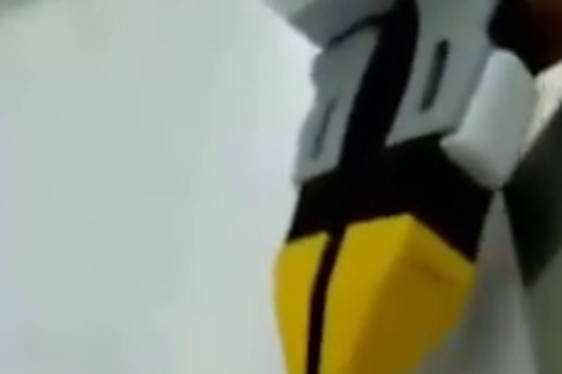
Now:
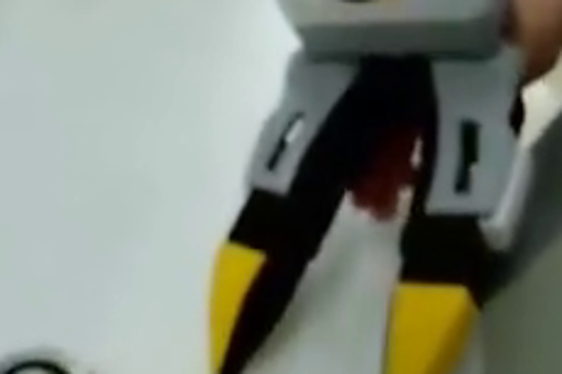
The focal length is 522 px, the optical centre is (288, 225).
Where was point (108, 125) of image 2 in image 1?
[116, 141]
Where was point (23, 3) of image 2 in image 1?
[28, 33]
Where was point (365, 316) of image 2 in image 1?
hidden
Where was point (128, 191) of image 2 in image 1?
[137, 206]
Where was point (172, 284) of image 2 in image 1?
[185, 298]
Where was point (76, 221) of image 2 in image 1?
[86, 243]
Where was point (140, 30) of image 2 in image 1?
[145, 41]
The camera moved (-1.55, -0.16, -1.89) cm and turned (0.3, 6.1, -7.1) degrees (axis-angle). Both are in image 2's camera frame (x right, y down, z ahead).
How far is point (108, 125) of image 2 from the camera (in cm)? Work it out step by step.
Match in image 1: (116, 141)
Lens distortion: too large to triangulate
Depth by eye ~ 29.3 cm
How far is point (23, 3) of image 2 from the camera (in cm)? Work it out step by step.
Match in image 1: (28, 33)
Lens distortion: too large to triangulate
Depth by eye ~ 46.3 cm
